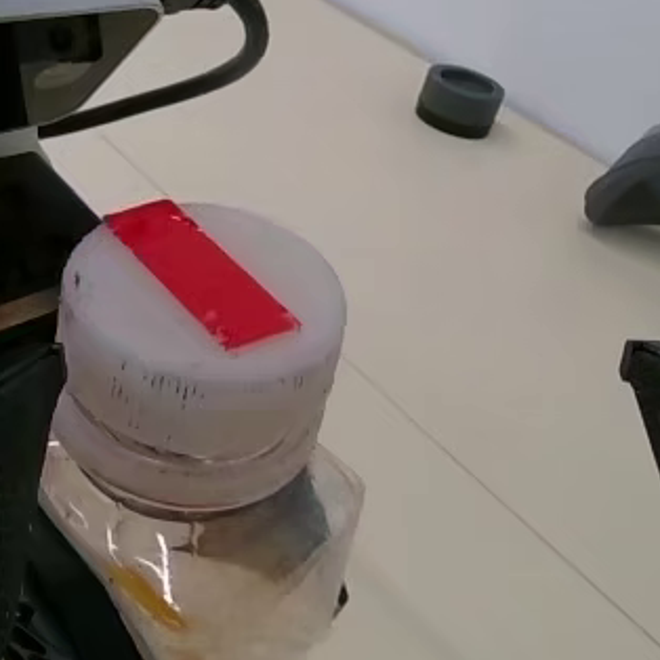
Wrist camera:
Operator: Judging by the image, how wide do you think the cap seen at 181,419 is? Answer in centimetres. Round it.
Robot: 4cm.
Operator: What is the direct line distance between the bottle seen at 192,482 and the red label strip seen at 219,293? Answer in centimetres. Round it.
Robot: 3cm.
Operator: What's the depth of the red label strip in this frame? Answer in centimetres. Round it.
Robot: 12cm.
